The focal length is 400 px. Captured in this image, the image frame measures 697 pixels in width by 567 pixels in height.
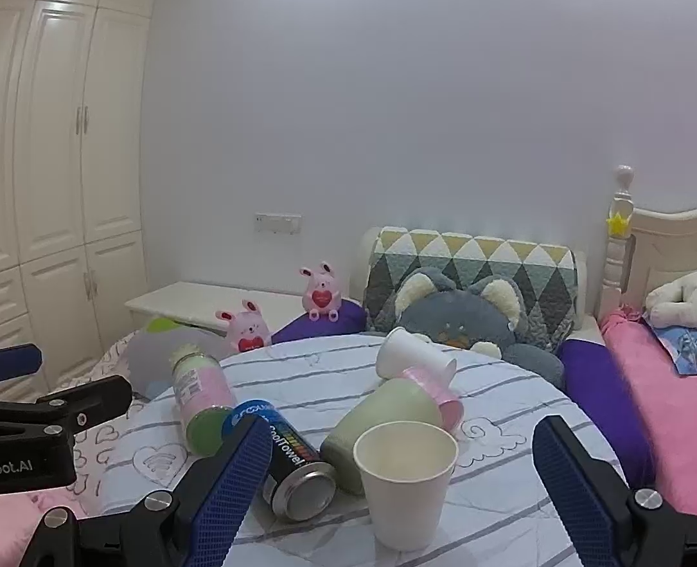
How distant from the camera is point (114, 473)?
1.033 ft

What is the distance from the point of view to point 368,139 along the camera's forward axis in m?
1.350

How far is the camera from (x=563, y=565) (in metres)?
0.206

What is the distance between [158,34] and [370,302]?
1816 millimetres

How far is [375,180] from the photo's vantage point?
1380mm

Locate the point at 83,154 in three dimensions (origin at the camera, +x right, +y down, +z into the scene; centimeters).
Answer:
(-129.6, -63.7, 152.8)

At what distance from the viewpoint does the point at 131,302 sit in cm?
163.5

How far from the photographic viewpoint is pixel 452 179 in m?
1.267

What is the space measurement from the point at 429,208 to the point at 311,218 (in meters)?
0.465

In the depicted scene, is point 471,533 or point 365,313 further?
point 365,313

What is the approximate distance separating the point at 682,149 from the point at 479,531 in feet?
4.384

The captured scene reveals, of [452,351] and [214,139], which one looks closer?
[452,351]

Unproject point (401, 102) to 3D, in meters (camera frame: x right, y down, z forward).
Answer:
(0.165, -0.629, 1.267)

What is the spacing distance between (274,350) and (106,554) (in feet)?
1.790

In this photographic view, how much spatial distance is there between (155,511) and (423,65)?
1.413 meters

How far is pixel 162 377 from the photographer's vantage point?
45.98 inches

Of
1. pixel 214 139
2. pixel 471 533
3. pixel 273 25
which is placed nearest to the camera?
pixel 471 533

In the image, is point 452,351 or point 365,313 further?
point 365,313

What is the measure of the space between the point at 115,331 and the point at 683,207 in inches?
101.14

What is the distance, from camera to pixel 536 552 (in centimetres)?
22.5

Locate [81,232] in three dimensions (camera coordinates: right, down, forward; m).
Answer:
(-1.316, -0.273, 1.610)

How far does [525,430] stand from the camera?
15.15 inches

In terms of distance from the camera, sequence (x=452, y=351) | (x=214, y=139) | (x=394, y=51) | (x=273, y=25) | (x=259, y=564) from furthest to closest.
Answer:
(x=214, y=139)
(x=273, y=25)
(x=394, y=51)
(x=452, y=351)
(x=259, y=564)
